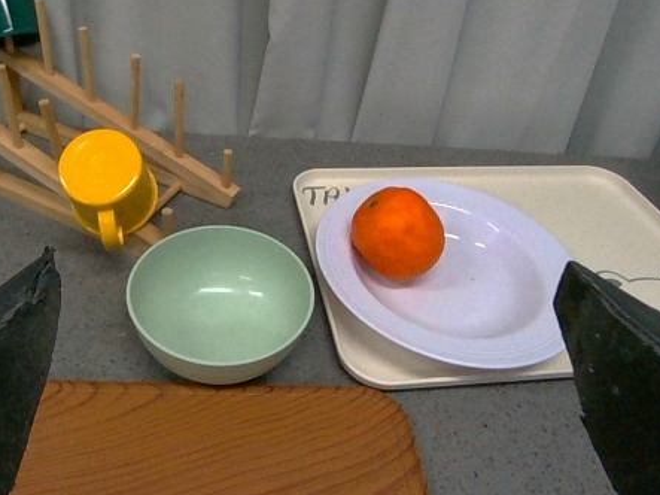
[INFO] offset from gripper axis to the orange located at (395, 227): 110 mm right, 213 mm down.
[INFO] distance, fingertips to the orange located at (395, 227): 396 mm.
